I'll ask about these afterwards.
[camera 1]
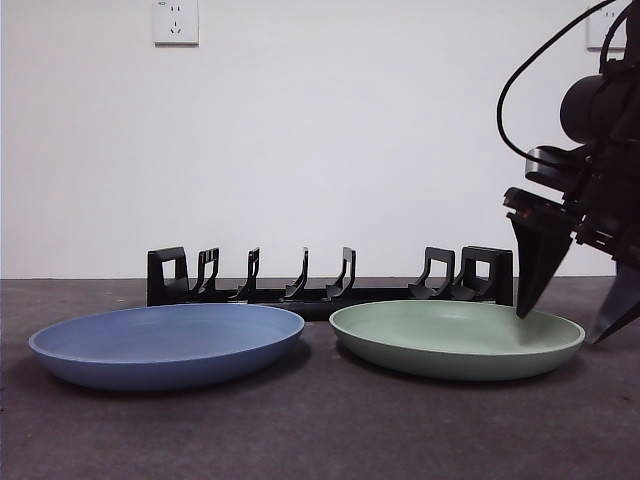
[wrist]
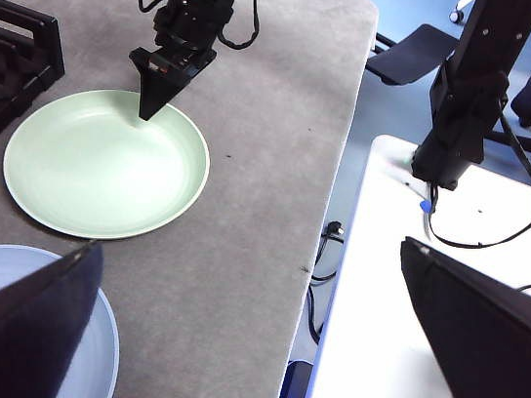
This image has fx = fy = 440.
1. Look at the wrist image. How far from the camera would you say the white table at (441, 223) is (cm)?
51.9 cm
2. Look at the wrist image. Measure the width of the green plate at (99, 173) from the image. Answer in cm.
20.4 cm
